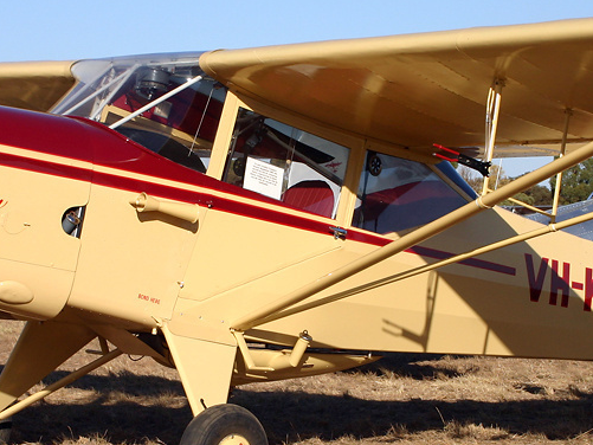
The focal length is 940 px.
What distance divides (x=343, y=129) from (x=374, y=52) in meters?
1.15

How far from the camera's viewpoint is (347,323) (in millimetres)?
6336

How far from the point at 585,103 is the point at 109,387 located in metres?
5.34

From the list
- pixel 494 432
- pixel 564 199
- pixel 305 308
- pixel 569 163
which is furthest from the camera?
pixel 564 199

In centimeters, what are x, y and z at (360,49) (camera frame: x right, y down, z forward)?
(36, -98, 543)

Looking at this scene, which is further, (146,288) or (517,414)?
(517,414)

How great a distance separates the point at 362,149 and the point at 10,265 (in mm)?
2647

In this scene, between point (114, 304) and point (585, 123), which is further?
point (585, 123)

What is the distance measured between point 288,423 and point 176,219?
3016 mm

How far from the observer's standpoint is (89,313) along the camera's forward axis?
5268 mm

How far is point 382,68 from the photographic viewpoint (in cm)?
562

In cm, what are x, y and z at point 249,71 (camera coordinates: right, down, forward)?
(-28, -90, 569)

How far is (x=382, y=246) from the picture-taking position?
625cm

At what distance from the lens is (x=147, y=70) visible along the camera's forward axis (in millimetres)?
5858

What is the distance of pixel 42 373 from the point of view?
20.5ft

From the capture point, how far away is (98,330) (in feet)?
19.1

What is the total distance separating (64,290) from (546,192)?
4255 centimetres

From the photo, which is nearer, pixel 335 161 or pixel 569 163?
pixel 569 163

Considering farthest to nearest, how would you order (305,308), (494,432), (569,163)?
(494,432), (305,308), (569,163)

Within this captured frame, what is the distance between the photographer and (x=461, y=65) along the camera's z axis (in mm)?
5552

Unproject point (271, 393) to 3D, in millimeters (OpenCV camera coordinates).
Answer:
(-253, 1739, 9518)

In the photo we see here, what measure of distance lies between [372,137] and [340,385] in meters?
4.37

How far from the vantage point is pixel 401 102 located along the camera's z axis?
6.16 metres
